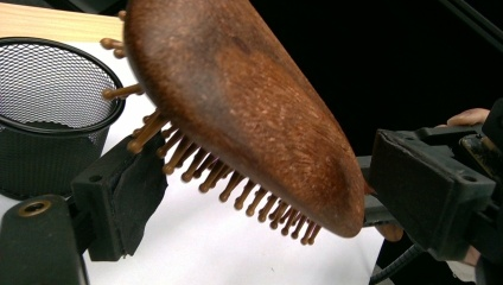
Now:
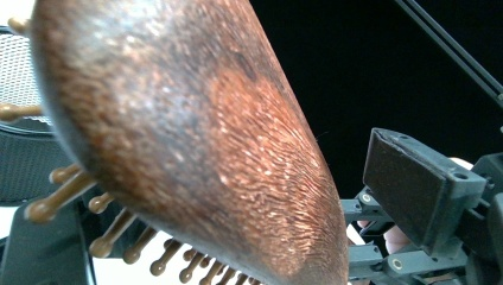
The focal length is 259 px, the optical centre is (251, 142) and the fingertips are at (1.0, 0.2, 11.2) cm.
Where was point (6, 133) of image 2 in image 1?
[31, 133]
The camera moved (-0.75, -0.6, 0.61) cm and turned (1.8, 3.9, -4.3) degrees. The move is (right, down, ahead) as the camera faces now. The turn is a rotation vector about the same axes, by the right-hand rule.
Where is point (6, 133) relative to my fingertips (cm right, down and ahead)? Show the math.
In image 1: (31, 133)
Lens distortion: small
Without the rotation = (31, 133) rotated by (-1.8, -3.9, 4.3) degrees = (0, 123)
Shift in y = 123 - 133 = -10 px
Pixels from centre = 123 - 142 = -19 px
Depth = (focal length * move down - pixels from centre * move ahead) / shift = (259 * (-0.6) - (-19) * 0.61) / (-10) = (-155.4 - (-11.59)) / (-10) = -143.81 / (-10) = 14.4 cm
Right of the camera ~ -13.8 cm
Down from the camera ~ -0.5 cm
Offset = (right, down, depth) - fingertips = (-13.8, -0.5, 14.4) - (1.0, 0.2, 11.2) = (-14.8, -0.7, 3.2) cm
Would closing now pinch that exact spot? no
